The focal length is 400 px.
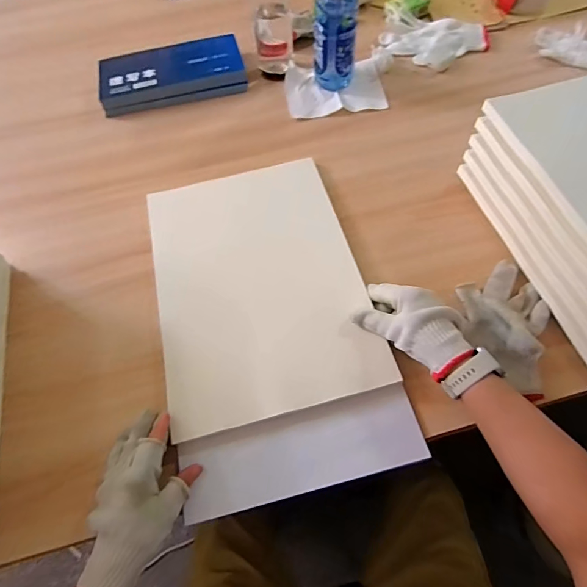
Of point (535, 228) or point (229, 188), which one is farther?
point (229, 188)

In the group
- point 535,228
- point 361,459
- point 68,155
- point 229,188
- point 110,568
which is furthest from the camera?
point 68,155

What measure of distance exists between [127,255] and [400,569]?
0.576 metres

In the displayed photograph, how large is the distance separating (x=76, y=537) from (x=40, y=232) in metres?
0.409

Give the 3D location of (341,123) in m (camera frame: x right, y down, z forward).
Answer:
(0.082, -0.289, 0.676)

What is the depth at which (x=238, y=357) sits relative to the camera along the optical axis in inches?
19.10

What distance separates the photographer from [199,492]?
0.409 m

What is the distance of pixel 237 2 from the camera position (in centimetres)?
86.7

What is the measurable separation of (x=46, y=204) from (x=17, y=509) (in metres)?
0.421

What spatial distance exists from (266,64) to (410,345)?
61.0cm

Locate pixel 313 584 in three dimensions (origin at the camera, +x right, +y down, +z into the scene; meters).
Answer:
(0.050, 0.734, 1.002)

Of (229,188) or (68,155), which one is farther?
(68,155)

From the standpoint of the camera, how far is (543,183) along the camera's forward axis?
1.427 ft

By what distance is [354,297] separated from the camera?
496 mm

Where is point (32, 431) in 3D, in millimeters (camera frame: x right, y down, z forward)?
(-299, 157, 454)

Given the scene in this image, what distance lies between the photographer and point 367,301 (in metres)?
0.488

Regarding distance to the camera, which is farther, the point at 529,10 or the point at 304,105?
the point at 529,10

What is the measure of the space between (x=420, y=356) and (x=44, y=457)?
0.427 m

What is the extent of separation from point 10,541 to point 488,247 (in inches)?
25.26

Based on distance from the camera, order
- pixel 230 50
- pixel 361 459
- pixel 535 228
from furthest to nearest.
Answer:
pixel 230 50 > pixel 535 228 > pixel 361 459

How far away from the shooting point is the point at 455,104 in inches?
26.27

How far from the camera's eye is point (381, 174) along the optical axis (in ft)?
2.027

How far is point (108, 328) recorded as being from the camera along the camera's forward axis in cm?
50.7
